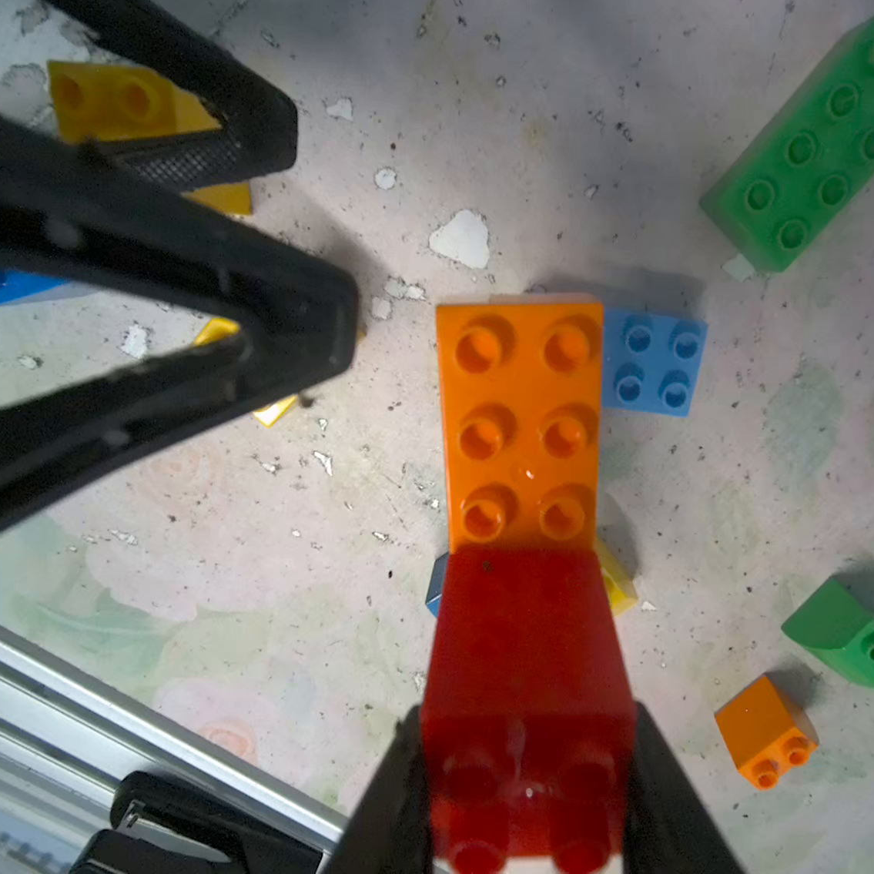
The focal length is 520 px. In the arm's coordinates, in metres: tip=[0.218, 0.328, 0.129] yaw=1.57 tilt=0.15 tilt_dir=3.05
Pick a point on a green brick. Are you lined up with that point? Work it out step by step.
Green brick: pixel (869, 92)
Spot straight below the gripper: (518, 725)
Error right in the picture ≈ 0.103 m
Error up in the picture ≈ 0.118 m
Picture right, in the arm's axes = (cos(yaw), sin(yaw)) = (cos(1.57), sin(1.57)) = (0.001, 1.000)
Picture up, in the arm's axes = (-sin(yaw), cos(yaw)) = (-1.000, 0.001)
Move = error right × picture right + error up × picture up = 0.103 × (0.001, 1.000) + 0.118 × (-1.000, 0.001) = (-0.118, 0.103) m
New position = tip + move = (0.218, 0.328) + (-0.118, 0.103) = (0.100, 0.431) m
Length of the move = √((-0.118)² + 0.103²) = 0.157 m
Lined up (within 0.02 m)? 0.157 ≥ 0.02, so no
